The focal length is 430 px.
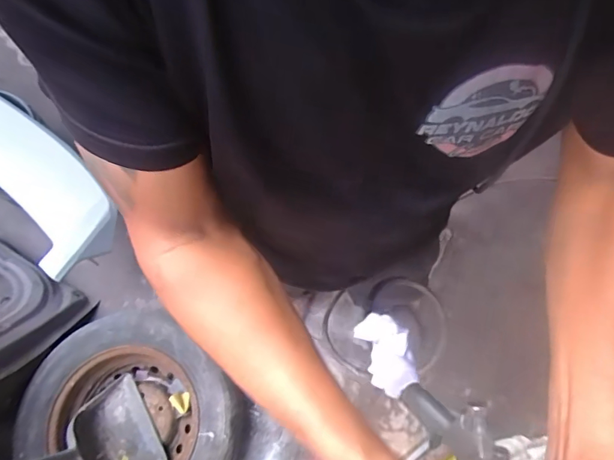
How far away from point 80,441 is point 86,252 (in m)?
0.52

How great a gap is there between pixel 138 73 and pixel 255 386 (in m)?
0.22

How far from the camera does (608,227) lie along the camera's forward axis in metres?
0.33

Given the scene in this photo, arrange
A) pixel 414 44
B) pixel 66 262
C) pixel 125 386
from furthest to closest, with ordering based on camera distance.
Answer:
pixel 125 386, pixel 66 262, pixel 414 44

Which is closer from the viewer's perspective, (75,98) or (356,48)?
(356,48)

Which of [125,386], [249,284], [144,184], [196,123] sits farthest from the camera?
[125,386]

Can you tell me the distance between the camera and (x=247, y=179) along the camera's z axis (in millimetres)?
290

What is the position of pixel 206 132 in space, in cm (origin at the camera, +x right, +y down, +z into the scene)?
(-5.9, -5.7, 25.4)

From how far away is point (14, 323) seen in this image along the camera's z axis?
3.779 ft

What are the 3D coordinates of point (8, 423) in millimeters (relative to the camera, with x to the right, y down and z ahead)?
(-887, 577, 1293)

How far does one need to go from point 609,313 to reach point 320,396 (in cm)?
21.8

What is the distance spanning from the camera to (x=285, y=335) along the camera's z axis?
0.33 m

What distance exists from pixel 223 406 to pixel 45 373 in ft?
1.60

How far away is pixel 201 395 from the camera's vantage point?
1.13 metres

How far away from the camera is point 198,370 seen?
114.4 centimetres

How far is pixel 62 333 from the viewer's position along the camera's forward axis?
124.8cm

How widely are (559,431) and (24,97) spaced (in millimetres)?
1582

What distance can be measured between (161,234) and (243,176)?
0.275ft

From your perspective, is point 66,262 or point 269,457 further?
point 269,457

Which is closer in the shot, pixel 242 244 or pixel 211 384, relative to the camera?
pixel 242 244

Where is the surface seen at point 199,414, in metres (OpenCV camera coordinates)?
(-0.276, 0.473, 1.116)

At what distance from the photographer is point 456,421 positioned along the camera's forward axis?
366mm

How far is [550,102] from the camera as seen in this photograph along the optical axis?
0.872 feet
